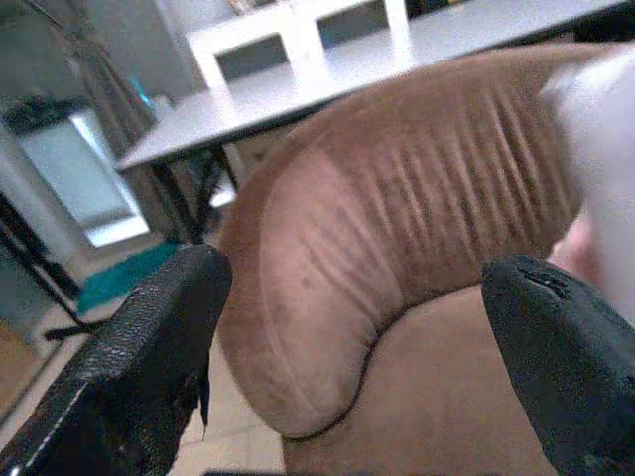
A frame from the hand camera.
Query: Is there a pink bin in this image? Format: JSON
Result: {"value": false}
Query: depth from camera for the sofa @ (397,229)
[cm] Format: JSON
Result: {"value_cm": 68.6}
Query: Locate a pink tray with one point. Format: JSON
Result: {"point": null}
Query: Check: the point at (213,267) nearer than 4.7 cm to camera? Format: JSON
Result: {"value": false}
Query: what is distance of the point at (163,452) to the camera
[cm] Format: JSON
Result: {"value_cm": 7.2}
